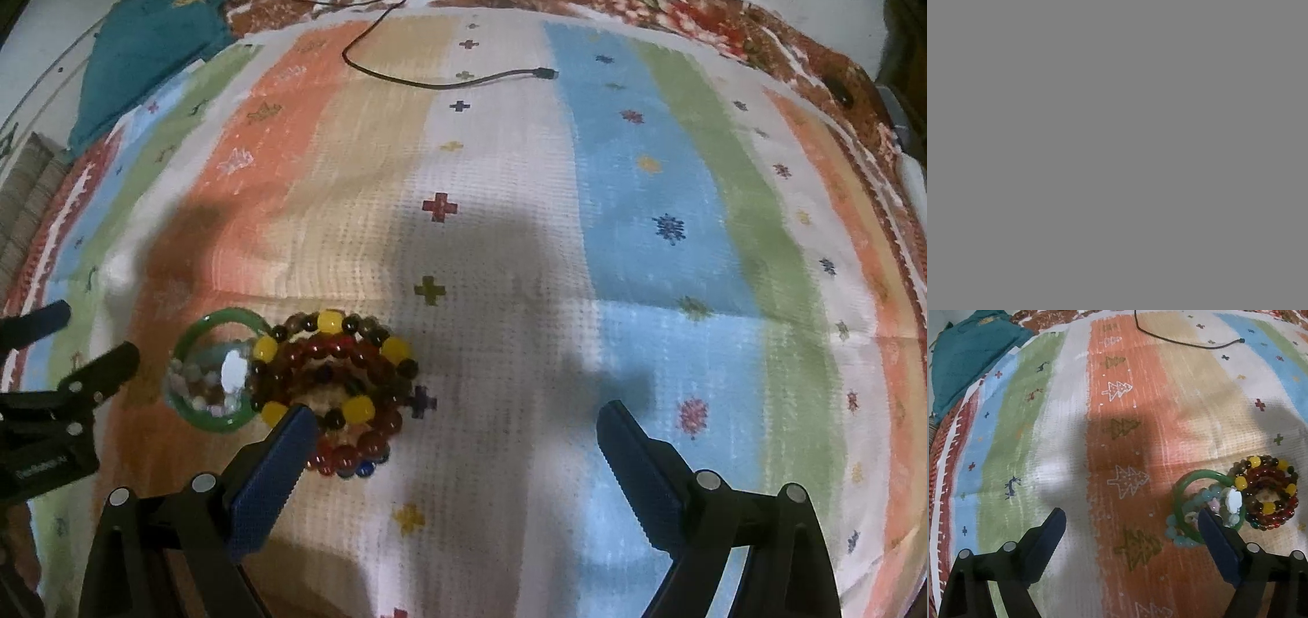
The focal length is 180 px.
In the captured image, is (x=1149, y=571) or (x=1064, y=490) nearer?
(x=1149, y=571)

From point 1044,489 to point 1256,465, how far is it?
233mm

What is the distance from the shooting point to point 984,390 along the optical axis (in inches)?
12.55

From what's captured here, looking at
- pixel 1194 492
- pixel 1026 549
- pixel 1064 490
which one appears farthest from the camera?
pixel 1064 490

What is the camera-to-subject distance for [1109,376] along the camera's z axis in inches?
9.68

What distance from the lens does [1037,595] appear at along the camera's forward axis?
14.5cm

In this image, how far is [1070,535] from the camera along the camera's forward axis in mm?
166

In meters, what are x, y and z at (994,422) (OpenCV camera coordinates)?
(-0.227, -0.074, 0.270)

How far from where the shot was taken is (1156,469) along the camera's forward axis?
18.0 centimetres

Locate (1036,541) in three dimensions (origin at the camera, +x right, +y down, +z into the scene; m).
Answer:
(-0.040, 0.037, 0.075)

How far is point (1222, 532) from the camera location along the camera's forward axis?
75 mm

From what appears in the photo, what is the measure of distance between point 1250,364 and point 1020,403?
1.307 feet

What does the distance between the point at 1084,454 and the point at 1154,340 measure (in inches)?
9.57

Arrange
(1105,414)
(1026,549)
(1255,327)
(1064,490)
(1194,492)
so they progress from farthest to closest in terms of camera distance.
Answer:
1. (1255,327)
2. (1105,414)
3. (1064,490)
4. (1194,492)
5. (1026,549)

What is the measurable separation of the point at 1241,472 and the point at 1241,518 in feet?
0.156

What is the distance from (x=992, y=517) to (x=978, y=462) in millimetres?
110

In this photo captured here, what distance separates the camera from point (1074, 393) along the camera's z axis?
9.60 inches

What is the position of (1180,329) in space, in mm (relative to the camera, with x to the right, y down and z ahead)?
(117, -269, 275)

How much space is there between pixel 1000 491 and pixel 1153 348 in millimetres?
317

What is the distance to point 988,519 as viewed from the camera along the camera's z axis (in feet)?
0.635

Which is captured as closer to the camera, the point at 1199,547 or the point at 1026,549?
the point at 1026,549

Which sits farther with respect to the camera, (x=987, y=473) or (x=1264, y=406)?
(x=987, y=473)

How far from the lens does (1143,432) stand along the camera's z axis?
0.646 feet
